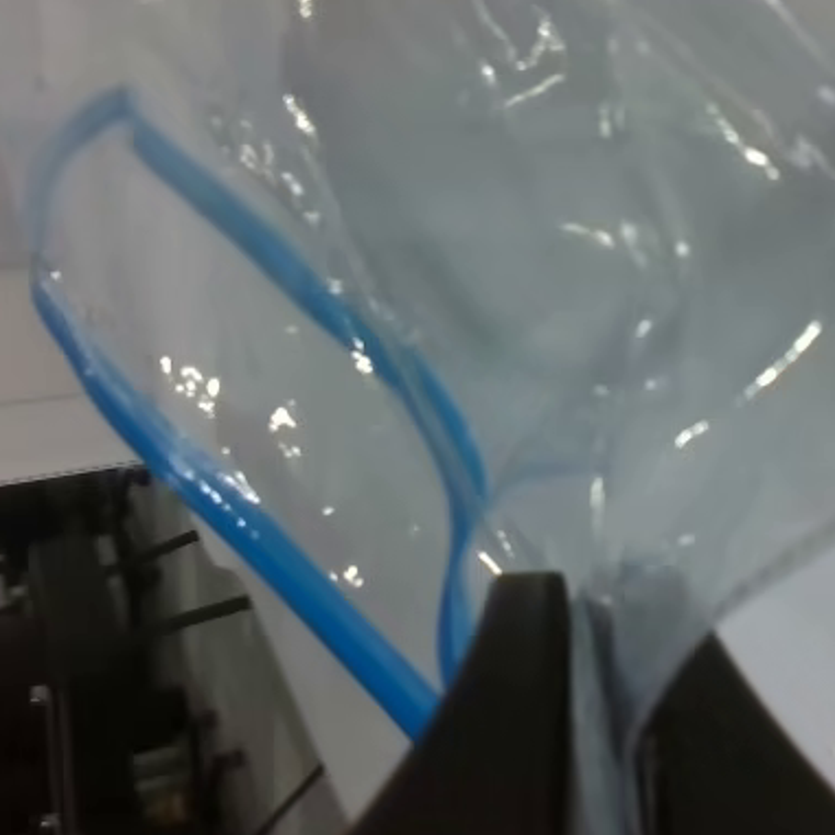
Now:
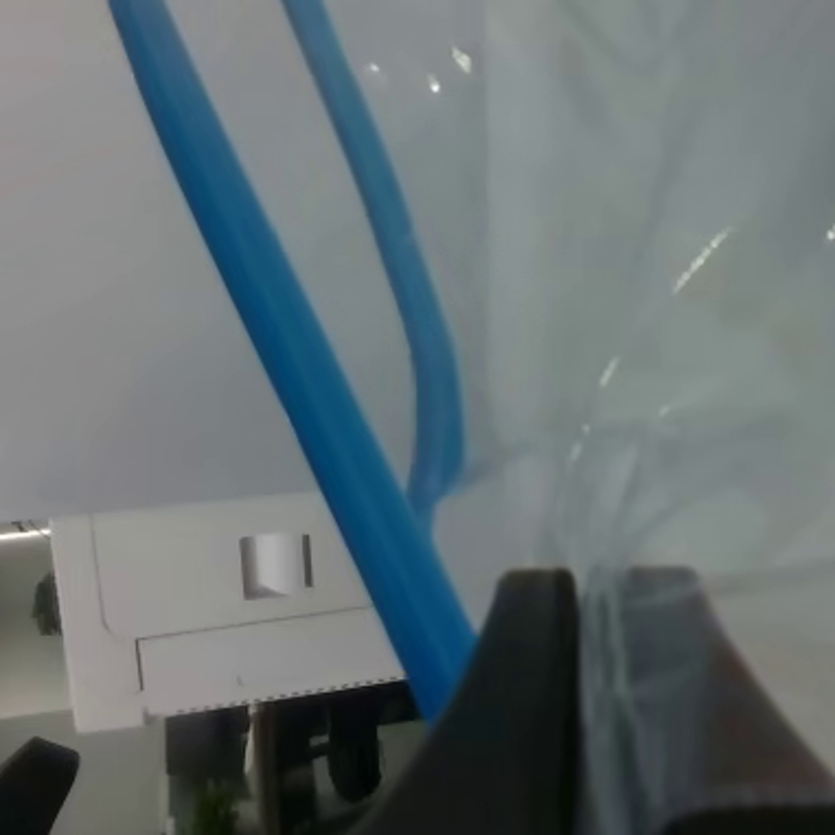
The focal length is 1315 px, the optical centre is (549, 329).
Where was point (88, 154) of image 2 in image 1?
out of view
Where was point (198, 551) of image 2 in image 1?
out of view
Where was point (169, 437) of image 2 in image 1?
out of view
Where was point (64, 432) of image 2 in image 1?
out of view
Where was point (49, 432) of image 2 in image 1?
out of view
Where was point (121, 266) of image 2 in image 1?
out of view
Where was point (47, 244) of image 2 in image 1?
out of view
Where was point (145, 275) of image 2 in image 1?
out of view
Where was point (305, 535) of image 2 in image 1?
out of view
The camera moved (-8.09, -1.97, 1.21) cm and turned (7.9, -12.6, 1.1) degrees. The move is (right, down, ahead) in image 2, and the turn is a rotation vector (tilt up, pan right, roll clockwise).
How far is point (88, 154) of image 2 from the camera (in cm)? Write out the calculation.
In image 1: out of view, so can't triangulate
Estimated depth ≈ 86.2 cm
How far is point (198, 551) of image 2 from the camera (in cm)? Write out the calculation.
In image 1: out of view, so can't triangulate
Estimated depth ≈ 148.7 cm
